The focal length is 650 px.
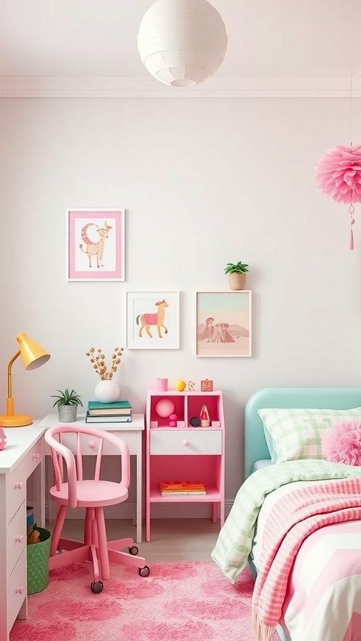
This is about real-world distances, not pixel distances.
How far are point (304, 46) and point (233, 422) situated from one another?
2.26 m

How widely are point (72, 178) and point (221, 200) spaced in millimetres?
948

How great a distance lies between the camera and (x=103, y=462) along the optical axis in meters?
4.12

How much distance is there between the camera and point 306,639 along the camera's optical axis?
2108mm

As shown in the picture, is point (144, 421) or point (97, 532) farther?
point (144, 421)

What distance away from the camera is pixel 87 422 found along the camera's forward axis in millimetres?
3792

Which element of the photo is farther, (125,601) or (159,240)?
(159,240)

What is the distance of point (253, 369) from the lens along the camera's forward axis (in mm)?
4161

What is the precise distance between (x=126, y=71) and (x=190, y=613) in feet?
9.83

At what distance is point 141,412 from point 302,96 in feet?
7.36

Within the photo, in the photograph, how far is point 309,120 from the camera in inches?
163

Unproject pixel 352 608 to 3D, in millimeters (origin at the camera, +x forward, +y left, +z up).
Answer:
(2095, -556, -927)

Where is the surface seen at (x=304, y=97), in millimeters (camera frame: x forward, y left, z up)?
(4128, -781, 1406)

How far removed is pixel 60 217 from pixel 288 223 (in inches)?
56.8

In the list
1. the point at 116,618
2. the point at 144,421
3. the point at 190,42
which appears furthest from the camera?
the point at 144,421

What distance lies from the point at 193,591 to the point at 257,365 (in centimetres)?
151

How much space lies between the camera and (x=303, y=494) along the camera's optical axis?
9.07 ft

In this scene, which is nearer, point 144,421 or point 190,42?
point 190,42

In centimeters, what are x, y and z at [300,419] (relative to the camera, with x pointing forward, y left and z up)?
(364, -67, -56)

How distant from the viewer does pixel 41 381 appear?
4.13 m

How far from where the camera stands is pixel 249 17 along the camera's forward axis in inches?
125

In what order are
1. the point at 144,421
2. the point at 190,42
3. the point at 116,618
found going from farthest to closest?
the point at 144,421
the point at 116,618
the point at 190,42

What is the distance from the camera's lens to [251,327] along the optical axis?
412 cm
